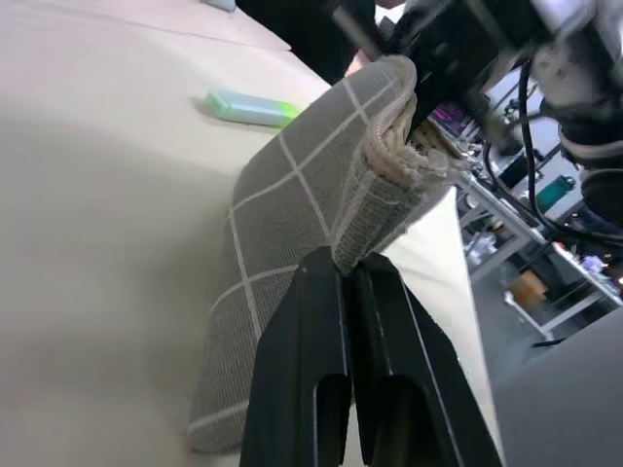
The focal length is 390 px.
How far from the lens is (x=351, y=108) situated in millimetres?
156

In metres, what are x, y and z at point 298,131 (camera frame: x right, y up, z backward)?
(-0.005, 0.046, -0.170)

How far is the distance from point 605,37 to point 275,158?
202mm

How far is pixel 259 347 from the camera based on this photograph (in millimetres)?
65

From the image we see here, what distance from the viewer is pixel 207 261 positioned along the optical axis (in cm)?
17.1

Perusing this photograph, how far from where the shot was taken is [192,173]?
210 mm

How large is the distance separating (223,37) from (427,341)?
44.3 cm

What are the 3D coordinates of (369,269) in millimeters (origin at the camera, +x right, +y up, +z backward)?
(11, -7, -74)

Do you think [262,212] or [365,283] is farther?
[262,212]

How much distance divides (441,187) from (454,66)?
13.7cm

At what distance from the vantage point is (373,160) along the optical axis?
0.232ft

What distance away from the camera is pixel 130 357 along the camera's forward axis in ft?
0.398

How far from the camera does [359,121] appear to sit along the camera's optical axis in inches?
5.77

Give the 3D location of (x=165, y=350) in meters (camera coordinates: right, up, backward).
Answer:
(-0.049, -0.040, -0.130)

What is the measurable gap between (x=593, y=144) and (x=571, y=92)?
6.2cm

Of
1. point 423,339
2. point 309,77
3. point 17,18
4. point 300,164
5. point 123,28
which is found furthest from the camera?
point 309,77

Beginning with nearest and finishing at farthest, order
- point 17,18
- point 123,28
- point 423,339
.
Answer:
point 423,339 → point 17,18 → point 123,28

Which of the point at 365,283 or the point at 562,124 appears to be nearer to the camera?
the point at 365,283

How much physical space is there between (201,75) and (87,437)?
28.0cm

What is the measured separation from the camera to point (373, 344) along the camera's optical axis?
0.205 ft

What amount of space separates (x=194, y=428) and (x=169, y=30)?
1.106 ft

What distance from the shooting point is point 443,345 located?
64 millimetres
